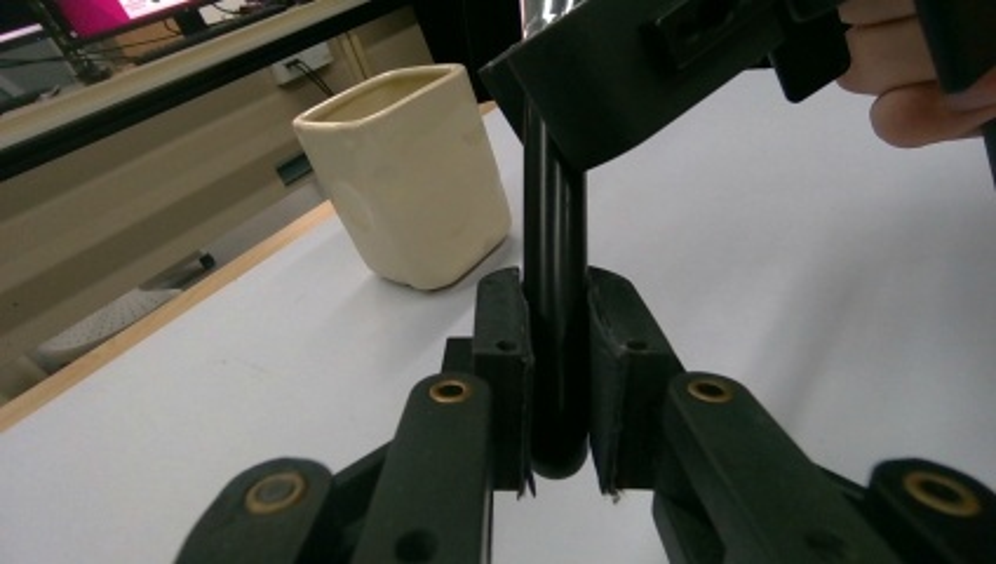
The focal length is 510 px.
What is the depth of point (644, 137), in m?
0.09
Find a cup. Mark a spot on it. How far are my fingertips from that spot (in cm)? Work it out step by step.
Where the fingertips would meet: pixel (542, 315), depth ≈ 11.4 cm
Cup: pixel (393, 137), depth ≈ 24.5 cm
Forward = object depth − fingertip depth = 24.5 − 11.4 = 13.1 cm
Right of the fingertips ≈ -6.0 cm
Down from the fingertips ≈ -7.7 cm
Distance = √(forward² + right² + down²) = √(13.1² + (-6.0)² + (-7.7)²) = 16.3 cm
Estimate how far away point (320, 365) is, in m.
0.28
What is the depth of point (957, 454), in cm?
15.3
